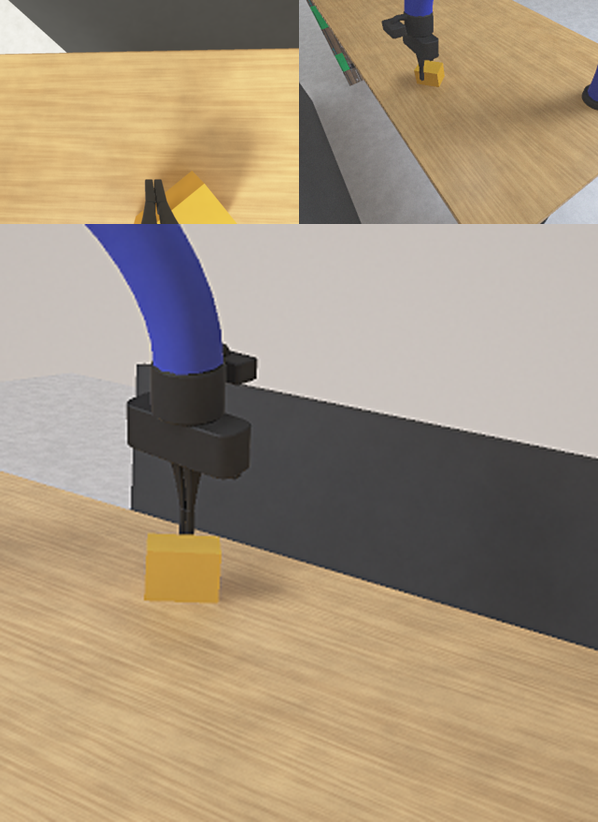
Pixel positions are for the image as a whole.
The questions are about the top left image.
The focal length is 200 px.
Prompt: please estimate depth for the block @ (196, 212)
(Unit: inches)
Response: Roughly 5.8 in from the viewpoint.

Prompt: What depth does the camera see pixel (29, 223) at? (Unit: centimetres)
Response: It's roughly 20.3 cm from the lens.

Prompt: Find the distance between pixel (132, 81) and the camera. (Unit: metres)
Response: Close to 0.215 m.

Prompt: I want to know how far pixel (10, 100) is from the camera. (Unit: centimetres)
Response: Its depth is about 21.8 cm.

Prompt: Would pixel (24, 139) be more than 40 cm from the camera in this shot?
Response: No

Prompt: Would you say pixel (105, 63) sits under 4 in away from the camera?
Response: No

